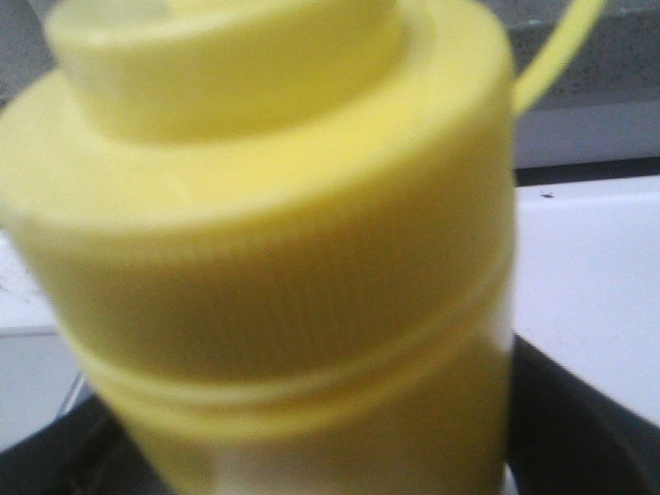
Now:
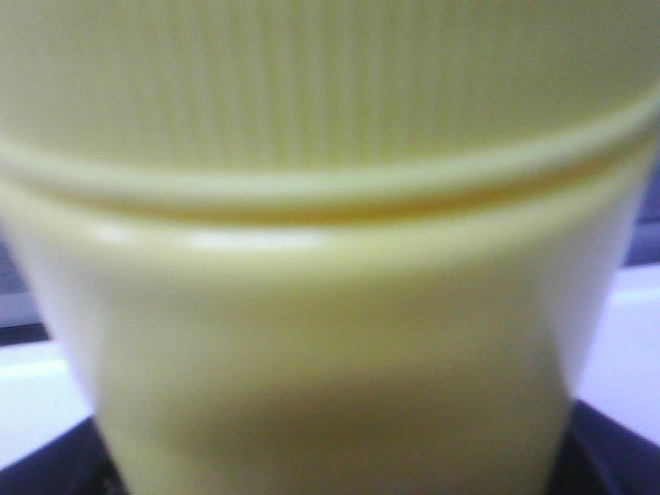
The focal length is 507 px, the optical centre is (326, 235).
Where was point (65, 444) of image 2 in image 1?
on the gripper
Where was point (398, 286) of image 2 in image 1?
out of view
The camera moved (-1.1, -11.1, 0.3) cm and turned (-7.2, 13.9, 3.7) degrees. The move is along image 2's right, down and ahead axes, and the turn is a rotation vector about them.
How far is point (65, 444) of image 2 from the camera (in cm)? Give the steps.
Same point in image 1: it moves with the camera, so can't triangulate
Depth by eye: about 6.3 cm
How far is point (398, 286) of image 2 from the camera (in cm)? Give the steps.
Same point in image 1: out of view, so can't triangulate
Depth by eye: about 7.6 cm
